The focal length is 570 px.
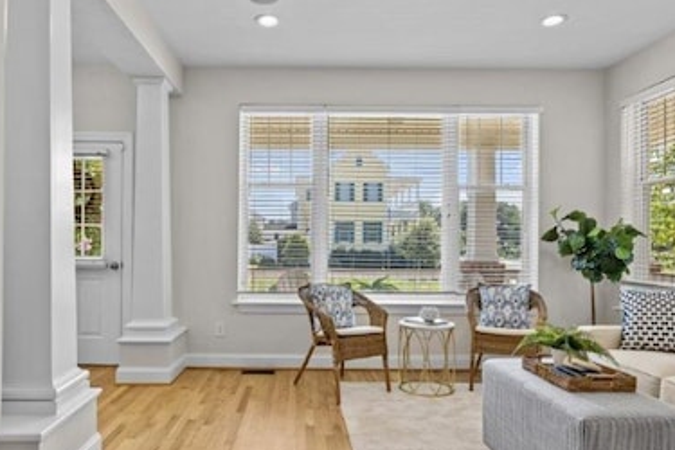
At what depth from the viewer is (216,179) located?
5.27m

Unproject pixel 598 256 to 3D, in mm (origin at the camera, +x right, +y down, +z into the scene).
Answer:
(2059, 262, 4664)

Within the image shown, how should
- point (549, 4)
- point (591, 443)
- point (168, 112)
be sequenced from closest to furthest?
1. point (591, 443)
2. point (549, 4)
3. point (168, 112)

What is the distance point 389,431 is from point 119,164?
344cm

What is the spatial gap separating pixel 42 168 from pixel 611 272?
162 inches

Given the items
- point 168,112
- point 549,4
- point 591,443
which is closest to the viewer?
point 591,443

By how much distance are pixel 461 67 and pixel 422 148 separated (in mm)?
791

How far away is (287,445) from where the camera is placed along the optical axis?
10.4ft

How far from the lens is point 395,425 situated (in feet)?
11.6

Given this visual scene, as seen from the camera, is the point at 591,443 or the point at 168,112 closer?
the point at 591,443

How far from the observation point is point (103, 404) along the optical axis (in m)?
3.92

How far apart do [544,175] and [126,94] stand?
3.89 meters

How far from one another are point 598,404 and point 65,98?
8.93 feet

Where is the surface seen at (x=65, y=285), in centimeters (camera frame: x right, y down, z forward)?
(-128, 29, 263)

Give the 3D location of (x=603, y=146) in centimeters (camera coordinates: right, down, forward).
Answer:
(243, -70, 547)

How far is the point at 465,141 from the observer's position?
18.0ft

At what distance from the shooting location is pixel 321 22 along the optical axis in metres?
4.28

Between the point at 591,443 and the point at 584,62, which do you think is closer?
the point at 591,443

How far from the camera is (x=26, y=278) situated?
8.14ft

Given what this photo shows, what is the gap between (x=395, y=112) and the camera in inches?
212

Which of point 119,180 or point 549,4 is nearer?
point 549,4

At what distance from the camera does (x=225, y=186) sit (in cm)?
527

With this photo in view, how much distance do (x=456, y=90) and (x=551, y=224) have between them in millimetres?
1506
